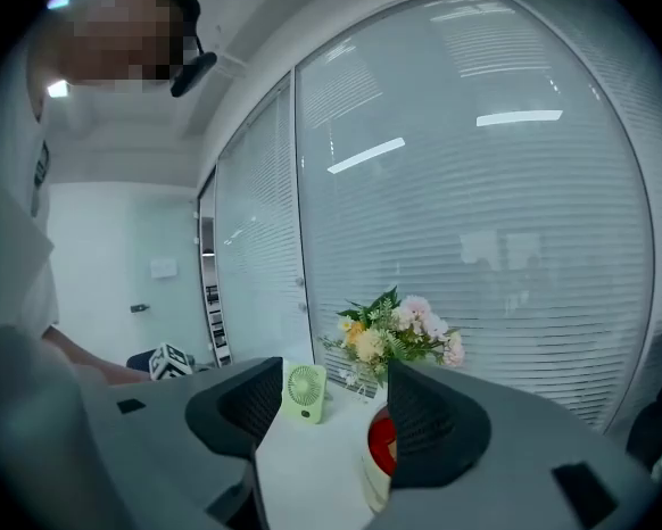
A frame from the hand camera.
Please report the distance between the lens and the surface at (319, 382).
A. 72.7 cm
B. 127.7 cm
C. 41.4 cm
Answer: C
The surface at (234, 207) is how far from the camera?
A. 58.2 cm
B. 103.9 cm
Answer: B
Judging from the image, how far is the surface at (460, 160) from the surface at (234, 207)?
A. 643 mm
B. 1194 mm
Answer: B
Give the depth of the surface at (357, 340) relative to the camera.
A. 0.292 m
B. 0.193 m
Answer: A
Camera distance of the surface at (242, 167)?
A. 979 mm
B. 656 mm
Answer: A
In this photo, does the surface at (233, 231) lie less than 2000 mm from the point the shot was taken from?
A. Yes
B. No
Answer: A
